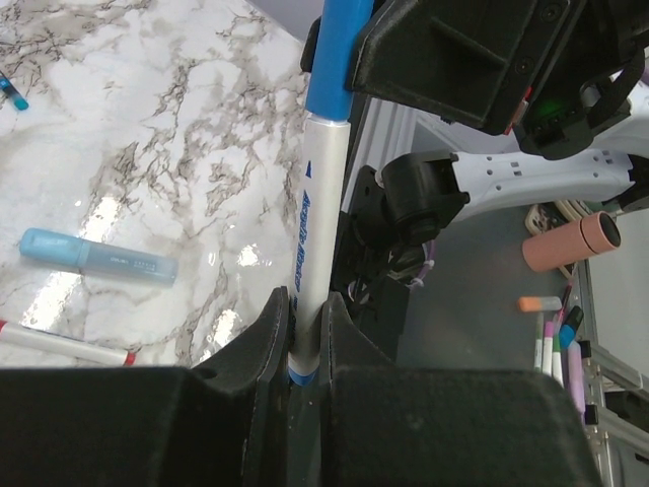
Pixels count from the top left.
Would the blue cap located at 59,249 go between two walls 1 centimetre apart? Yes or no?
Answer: no
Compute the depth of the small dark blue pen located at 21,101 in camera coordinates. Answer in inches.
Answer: ~13.6 inches
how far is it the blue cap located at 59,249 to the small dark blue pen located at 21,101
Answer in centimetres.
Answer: ~14.5 centimetres
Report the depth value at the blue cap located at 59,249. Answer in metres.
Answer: ~0.313 metres
